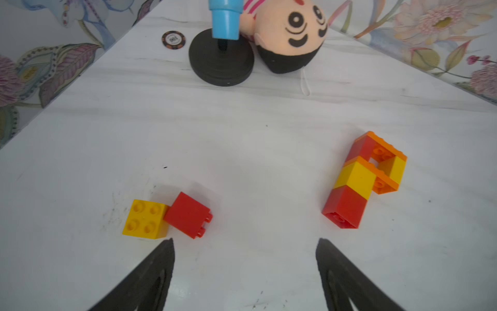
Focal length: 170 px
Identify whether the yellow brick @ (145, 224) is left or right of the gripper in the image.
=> Left
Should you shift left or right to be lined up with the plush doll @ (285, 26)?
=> Right
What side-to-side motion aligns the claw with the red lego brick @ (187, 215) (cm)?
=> 6.3cm to the left
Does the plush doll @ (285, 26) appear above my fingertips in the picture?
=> Yes
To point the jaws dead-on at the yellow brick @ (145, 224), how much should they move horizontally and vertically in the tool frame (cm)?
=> 9.8cm to the left, 4.8cm down
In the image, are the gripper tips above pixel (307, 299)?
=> Yes
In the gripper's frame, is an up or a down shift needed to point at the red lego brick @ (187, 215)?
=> Down
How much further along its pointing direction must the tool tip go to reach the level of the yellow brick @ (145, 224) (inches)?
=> Approximately 2.4in
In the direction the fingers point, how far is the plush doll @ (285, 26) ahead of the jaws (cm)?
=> Approximately 22.5cm
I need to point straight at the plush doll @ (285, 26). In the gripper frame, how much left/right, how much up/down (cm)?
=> 5.4cm to the right, 12.3cm up
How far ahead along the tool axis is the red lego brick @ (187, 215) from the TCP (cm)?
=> Approximately 7.5cm
